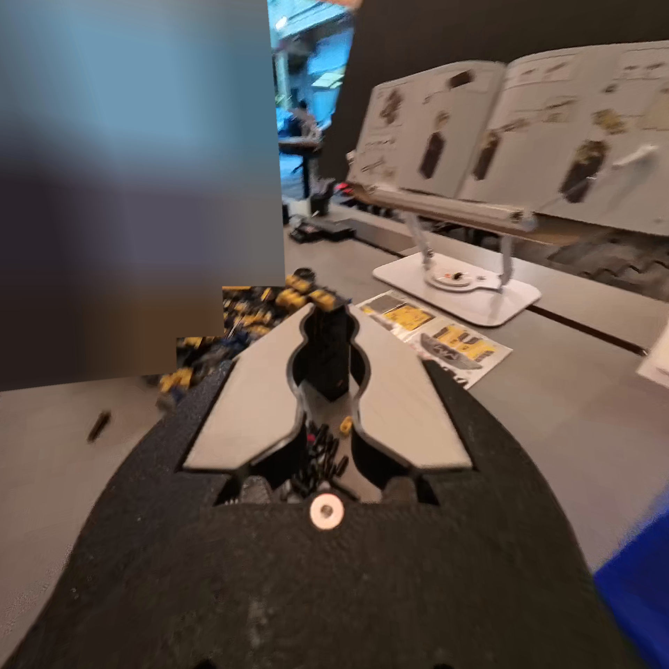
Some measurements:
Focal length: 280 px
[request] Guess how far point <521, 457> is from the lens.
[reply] It's roughly 0.066 metres from the lens.
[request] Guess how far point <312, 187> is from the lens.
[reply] It's roughly 3.372 metres from the lens.
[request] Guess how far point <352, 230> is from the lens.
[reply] It's roughly 0.643 metres from the lens.
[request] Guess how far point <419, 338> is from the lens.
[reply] It's roughly 0.349 metres from the lens.
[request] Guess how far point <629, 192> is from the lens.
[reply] It's roughly 0.228 metres from the lens.
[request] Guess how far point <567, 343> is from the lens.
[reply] It's roughly 0.338 metres from the lens.
